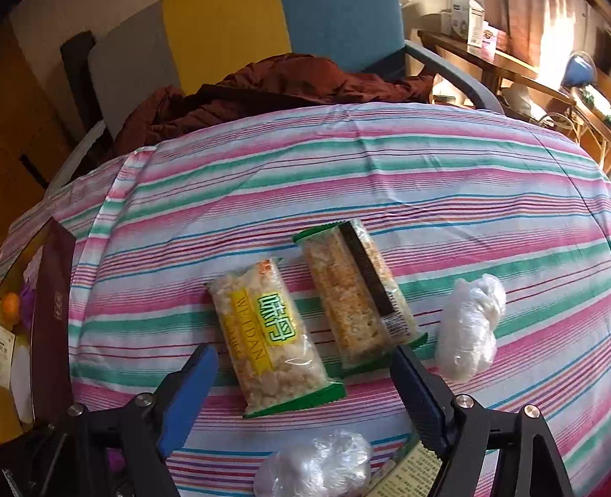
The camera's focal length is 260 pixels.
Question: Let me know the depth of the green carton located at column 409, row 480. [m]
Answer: 0.080 metres

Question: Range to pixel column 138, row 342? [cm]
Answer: 17.1 centimetres

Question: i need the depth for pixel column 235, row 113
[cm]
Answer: 41.9 centimetres

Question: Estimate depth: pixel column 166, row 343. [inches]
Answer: 6.6 inches

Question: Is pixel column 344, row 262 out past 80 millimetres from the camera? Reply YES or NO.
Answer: YES

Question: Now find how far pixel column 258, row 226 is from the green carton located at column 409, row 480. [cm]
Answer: 21.0 centimetres

